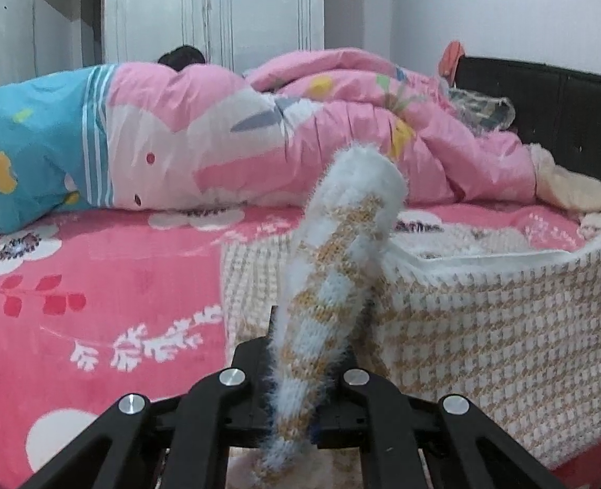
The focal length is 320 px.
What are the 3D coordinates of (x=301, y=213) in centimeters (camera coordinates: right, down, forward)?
(0.2, -5.8, 60.5)

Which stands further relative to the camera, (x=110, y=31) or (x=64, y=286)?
(x=110, y=31)

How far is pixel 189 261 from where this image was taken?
454 millimetres

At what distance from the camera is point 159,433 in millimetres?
63

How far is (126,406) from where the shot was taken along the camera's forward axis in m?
0.064

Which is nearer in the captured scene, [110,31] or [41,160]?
[41,160]

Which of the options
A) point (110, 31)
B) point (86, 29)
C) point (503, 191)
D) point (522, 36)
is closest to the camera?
point (503, 191)

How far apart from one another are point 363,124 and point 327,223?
55.0 cm

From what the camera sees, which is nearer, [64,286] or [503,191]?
[64,286]

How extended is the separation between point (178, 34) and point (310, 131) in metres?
2.005

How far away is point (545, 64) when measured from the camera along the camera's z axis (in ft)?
2.614

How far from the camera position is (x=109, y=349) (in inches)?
11.61

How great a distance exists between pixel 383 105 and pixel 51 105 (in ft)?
2.292

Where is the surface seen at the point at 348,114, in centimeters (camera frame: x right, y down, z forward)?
(9.4, -25.0, 58.5)

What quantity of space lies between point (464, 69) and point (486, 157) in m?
1.146

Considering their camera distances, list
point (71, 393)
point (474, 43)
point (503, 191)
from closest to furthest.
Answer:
point (71, 393) < point (503, 191) < point (474, 43)

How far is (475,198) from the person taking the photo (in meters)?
0.622

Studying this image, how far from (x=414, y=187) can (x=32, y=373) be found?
0.686 m

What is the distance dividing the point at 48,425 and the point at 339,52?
0.875 metres

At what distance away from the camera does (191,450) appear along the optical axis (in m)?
0.054

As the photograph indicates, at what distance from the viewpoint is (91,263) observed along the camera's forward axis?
44.6 centimetres

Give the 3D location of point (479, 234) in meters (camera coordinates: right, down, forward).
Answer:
(0.267, -0.014, 0.431)

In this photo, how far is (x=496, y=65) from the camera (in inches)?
42.68
